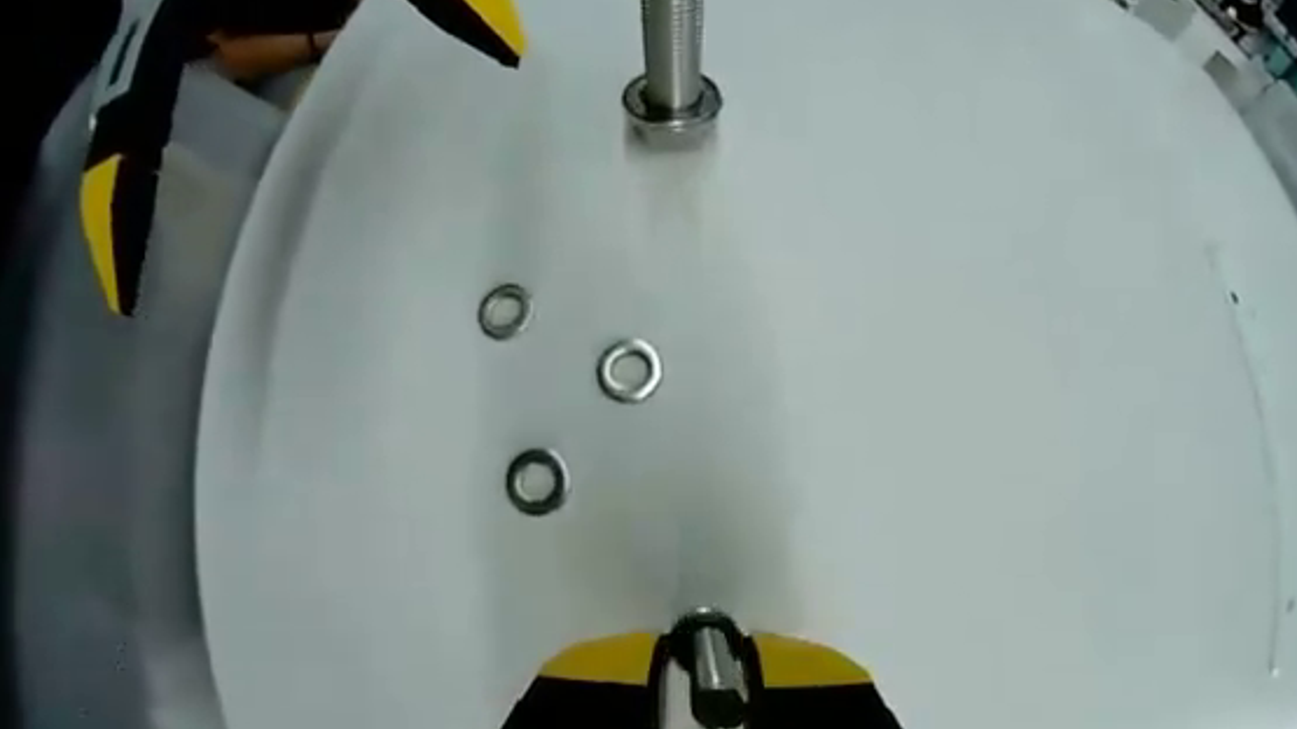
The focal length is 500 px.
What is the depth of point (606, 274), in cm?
15.3
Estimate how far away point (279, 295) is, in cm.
15.6
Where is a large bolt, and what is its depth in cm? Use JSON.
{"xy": [671, 99], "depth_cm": 14.7}
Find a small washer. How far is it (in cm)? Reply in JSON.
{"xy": [634, 349], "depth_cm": 14.6}
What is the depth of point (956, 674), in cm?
12.2
